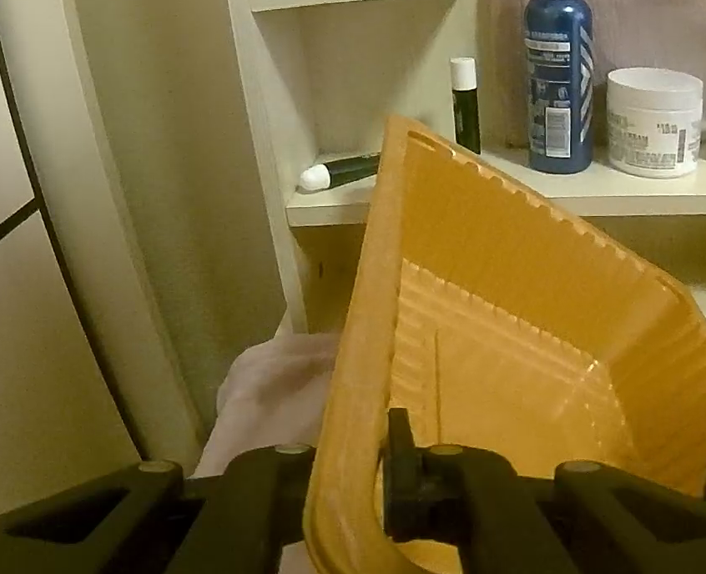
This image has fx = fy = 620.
Q: Estimate depth: the surface at (66, 459).
A) 12.3 inches
B) 18.6 inches
A: B
Q: dist the surface at (416, 209) to the surface at (462, 97)?
A) 3.8 inches
B) 2.0 inches
A: A
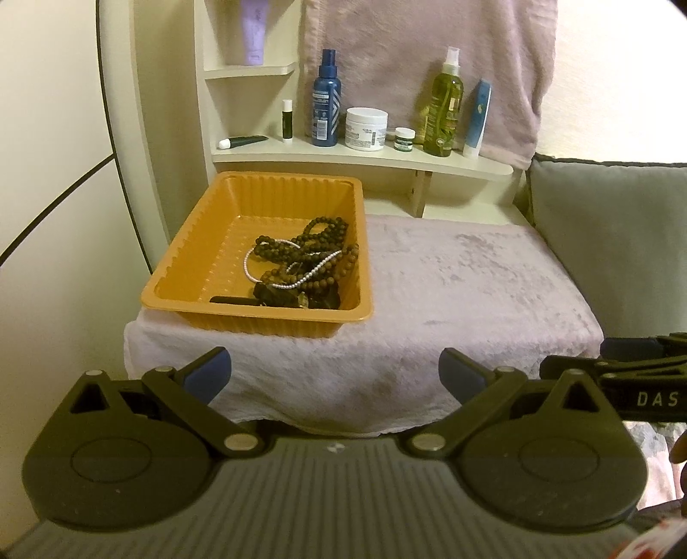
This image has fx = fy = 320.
Q: Estimate depth: the surface at (165, 109).
A) 18.4 inches
B) 13.1 inches
C) 9.3 inches
A: A
Q: dist the surface at (233, 348) to the surface at (81, 193)?
A) 14.6 inches
B) 7.8 inches
A: A
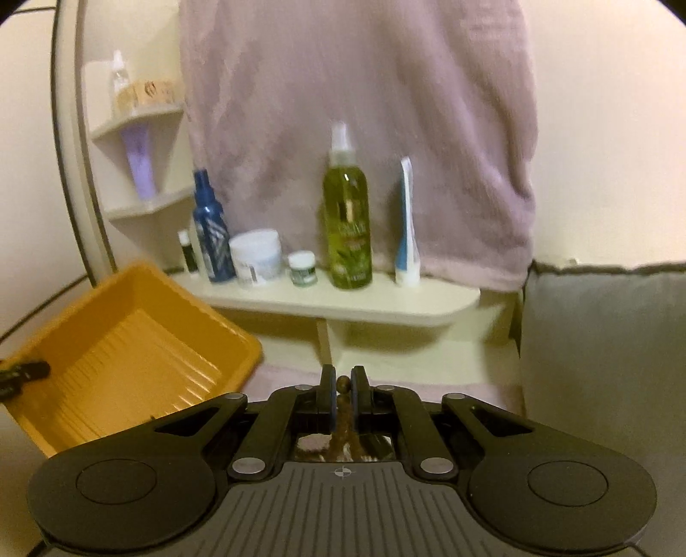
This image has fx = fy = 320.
Q: Estimate depth: the surface at (229, 61).
A) 7.7 inches
B) 11.9 inches
C) 18.4 inches
D) 5.0 inches
A: B
Q: dist the surface at (121, 348) to the surface at (454, 60)?
A) 3.1 inches
B) 10.7 inches
C) 5.7 inches
D) 19.9 inches
A: D
